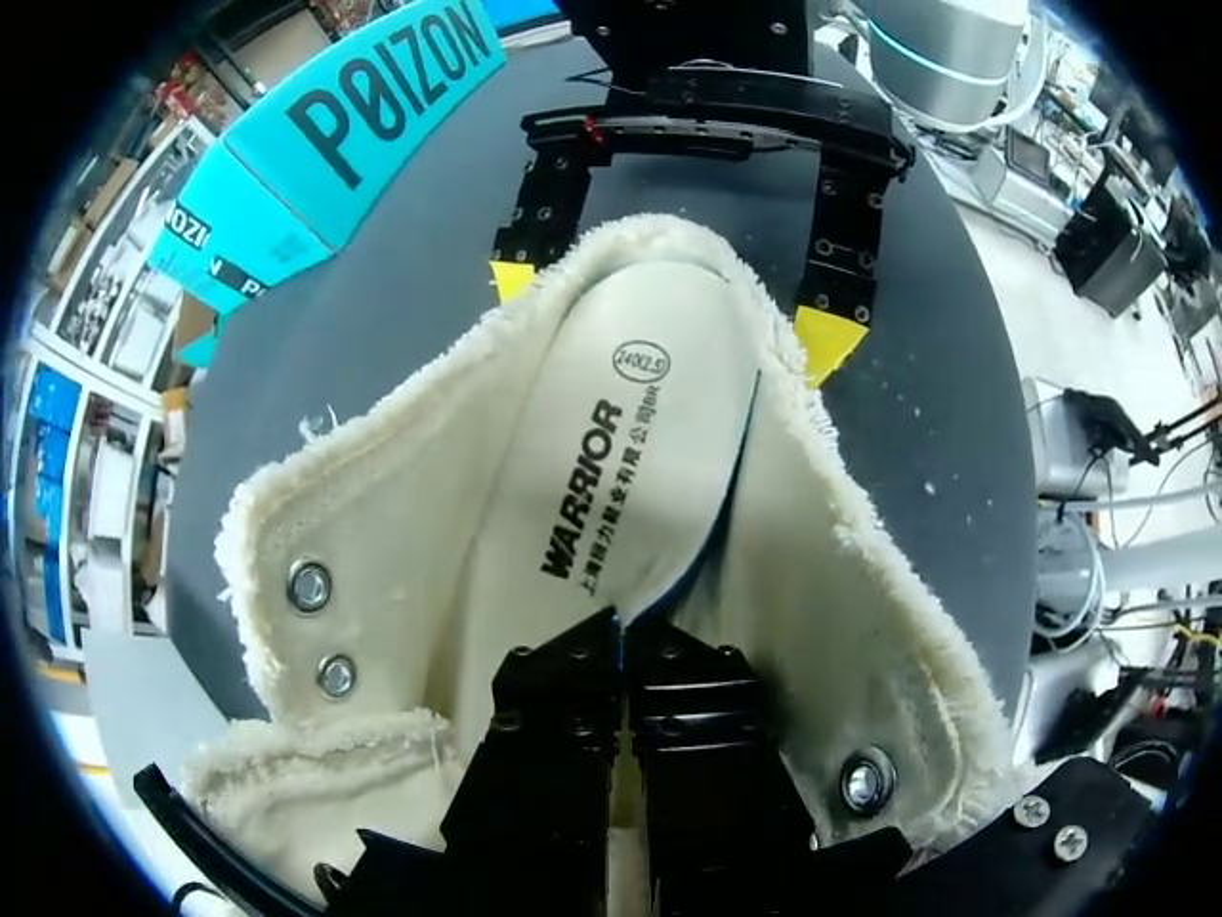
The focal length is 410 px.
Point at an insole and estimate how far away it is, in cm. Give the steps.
Location: (621, 457)
Edge pixels: (498, 478), (702, 554)
Span in the image = √((702 − 498)² + (554 − 478)²) = 218 px
Real span ≈ 5.5 cm
Depth = focal length × real span / span in the image = 410 × 5.5 / 218 = 10.3 cm
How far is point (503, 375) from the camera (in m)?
0.093
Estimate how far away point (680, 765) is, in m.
0.054
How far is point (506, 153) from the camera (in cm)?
20.7
